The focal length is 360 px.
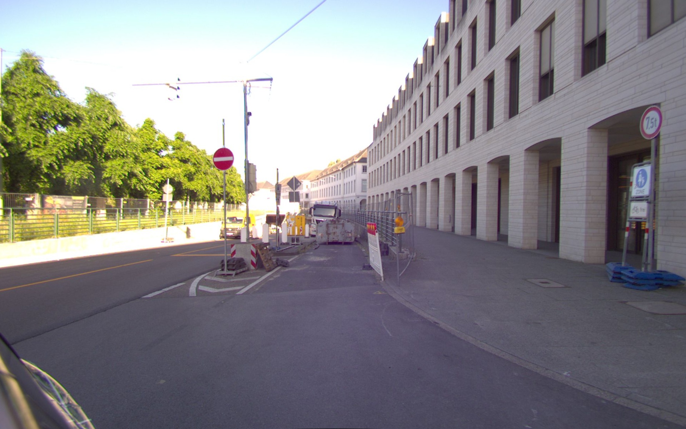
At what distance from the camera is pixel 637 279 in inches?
271

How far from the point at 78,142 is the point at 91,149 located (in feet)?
16.2

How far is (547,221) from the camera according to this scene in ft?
55.2

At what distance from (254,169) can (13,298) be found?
243 inches

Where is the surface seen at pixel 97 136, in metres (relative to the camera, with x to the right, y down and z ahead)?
(-18.41, -5.74, 27.31)

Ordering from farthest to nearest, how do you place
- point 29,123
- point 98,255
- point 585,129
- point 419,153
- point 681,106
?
point 419,153, point 29,123, point 98,255, point 585,129, point 681,106

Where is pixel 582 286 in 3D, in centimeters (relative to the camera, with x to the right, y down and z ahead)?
(491, 144, 716)

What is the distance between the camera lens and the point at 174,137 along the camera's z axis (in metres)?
43.4

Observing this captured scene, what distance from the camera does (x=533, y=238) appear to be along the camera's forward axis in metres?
13.3

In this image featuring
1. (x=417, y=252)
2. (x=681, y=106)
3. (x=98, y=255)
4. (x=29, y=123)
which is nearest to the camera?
(x=681, y=106)

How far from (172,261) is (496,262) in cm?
1162

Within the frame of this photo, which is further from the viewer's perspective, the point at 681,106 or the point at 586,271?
the point at 586,271

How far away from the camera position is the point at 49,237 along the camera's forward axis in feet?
50.1

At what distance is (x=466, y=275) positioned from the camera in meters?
8.70

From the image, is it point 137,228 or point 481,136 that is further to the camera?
point 137,228

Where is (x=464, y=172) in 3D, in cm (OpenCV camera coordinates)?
(727, -228, 2042)

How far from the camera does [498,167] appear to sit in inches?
666

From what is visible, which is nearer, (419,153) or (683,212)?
(683,212)

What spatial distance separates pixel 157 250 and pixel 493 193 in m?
17.7

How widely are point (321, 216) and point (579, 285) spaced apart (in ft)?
87.7

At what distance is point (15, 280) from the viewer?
907cm

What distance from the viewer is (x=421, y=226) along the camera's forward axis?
103 ft

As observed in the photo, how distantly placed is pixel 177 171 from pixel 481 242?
33.0 meters
